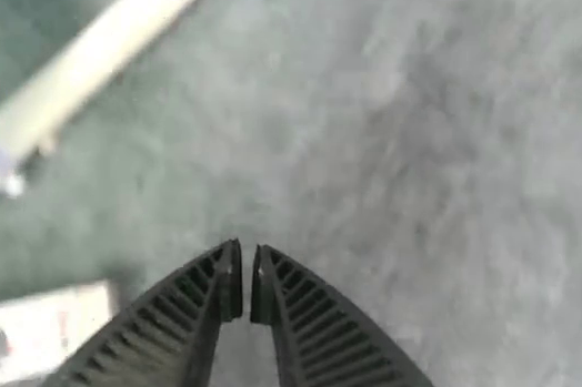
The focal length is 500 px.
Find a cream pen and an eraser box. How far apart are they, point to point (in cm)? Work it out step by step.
Cream pen: pixel (99, 39), depth ≈ 13.0 cm
Eraser box: pixel (6, 339), depth ≈ 11.1 cm
Offset in the image plane ≈ 7.3 cm
Depth offset = 13.0 − 11.1 = 1.9 cm
Distance = √(offset in the image plane² + depth offset²) = √(7.3² + 1.9²) = 7.5 cm
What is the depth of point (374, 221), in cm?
14.3
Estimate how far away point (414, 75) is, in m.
0.148
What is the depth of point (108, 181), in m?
0.130
